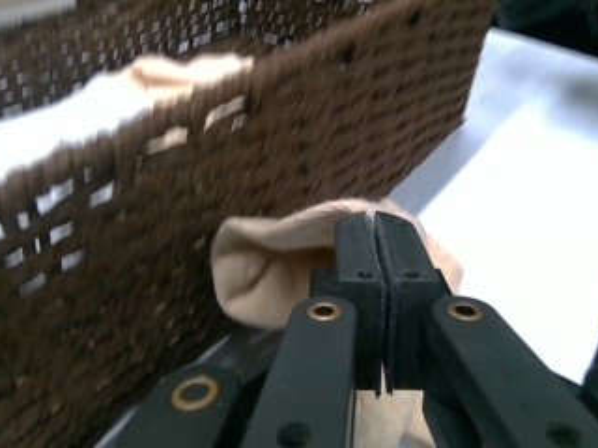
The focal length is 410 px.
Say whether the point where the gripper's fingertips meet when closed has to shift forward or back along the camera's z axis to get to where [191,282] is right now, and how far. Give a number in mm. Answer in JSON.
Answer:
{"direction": "forward", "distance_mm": 42}

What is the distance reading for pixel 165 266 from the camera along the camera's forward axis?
14.2cm

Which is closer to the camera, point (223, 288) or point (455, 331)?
point (455, 331)

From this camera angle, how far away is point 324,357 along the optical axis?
0.061m

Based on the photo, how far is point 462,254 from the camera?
0.231m

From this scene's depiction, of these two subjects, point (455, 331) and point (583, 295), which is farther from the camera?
point (583, 295)

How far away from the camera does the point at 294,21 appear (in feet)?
1.206

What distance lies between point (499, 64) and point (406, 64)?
0.829ft

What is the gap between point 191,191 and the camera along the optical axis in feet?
0.436

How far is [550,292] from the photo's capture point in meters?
0.213

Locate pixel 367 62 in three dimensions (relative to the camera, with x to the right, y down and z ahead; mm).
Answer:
(30, -70, 174)

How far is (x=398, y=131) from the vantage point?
0.231 meters

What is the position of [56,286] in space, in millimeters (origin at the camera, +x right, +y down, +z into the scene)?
(-65, 17, 115)

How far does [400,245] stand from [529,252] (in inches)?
7.06

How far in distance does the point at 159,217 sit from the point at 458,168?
224 millimetres

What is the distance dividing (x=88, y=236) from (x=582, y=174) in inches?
12.30

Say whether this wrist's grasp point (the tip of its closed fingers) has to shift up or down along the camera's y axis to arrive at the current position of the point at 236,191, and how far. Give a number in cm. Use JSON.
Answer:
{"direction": "up", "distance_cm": 1.9}

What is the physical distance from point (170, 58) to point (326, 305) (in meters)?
0.369

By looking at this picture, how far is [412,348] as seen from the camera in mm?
80

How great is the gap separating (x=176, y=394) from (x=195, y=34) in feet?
1.304

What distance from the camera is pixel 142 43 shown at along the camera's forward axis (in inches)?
14.04

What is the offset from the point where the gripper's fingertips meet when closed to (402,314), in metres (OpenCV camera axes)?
(0.002, 0.010, -0.034)

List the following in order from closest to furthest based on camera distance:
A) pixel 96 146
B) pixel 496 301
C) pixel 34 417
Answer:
pixel 96 146 < pixel 34 417 < pixel 496 301

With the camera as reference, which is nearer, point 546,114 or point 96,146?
point 96,146

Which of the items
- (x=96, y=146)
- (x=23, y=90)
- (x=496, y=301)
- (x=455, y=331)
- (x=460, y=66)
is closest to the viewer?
(x=455, y=331)

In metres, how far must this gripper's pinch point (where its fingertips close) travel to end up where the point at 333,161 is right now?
0.086

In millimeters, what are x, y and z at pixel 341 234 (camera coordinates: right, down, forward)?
(11, 3, 100)
